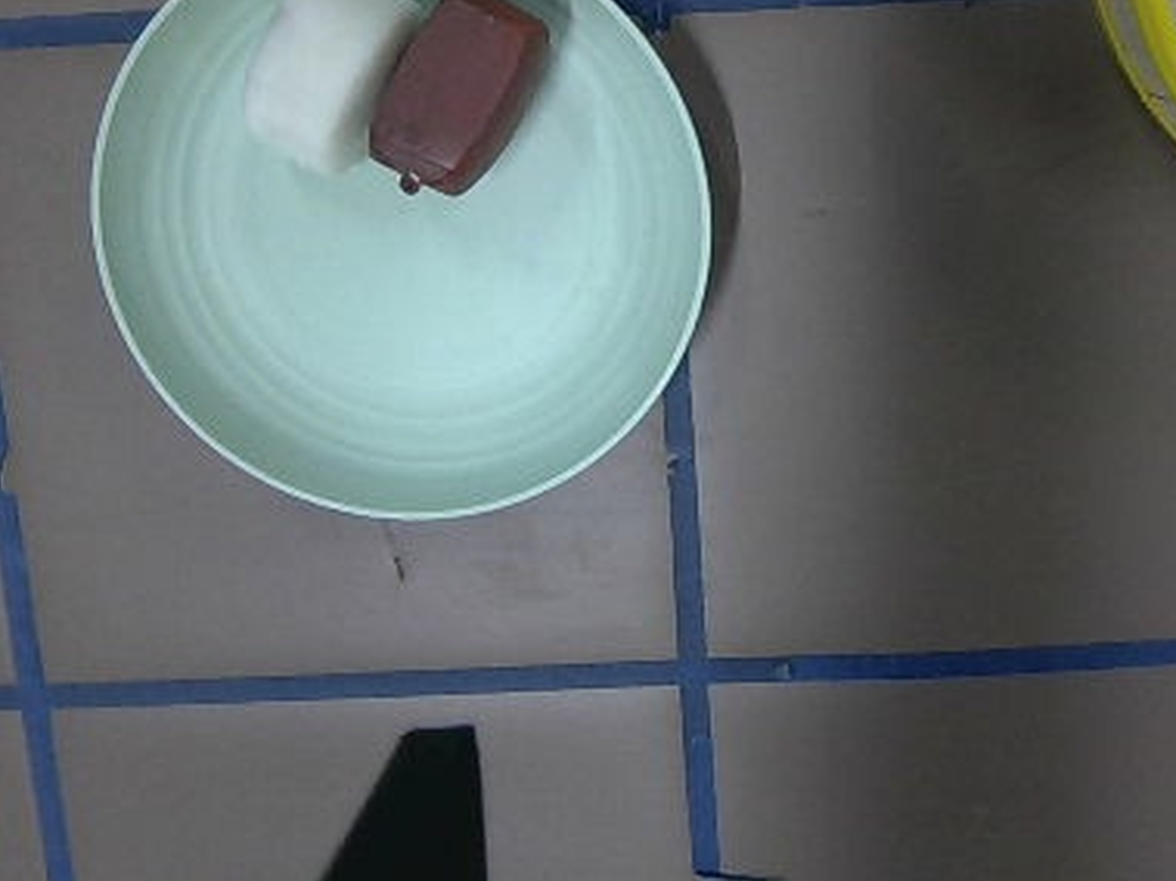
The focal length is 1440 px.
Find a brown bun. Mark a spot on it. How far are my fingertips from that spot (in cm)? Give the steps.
Where the fingertips would meet: at (911, 763), depth: about 16.0 cm
Brown bun: at (460, 85), depth: about 44.2 cm
Ahead = object depth - fingertip depth = 44.2 - 16.0 = 28.2 cm
Right of the fingertips: about -11.6 cm
Down from the fingertips: about -10.7 cm
Total distance = sqrt(ahead^2 + right^2 + down^2) = sqrt(28.2^2 + (-11.6)^2 + (-10.7)^2) = 32.3 cm
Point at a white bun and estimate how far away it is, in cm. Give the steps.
Location: (314, 66)
Opposite edges: (261, 44), (377, 87)
Size in the image = sqrt((377 - 261)^2 + (87 - 44)^2) = 124 px
Physical size: about 3.9 cm
Distance = focal length * physical size / size in the image = 1440 * 3.9 / 124 = 45.3 cm
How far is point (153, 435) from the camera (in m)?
0.50
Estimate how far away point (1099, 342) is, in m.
0.50
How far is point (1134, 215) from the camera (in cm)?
48.9
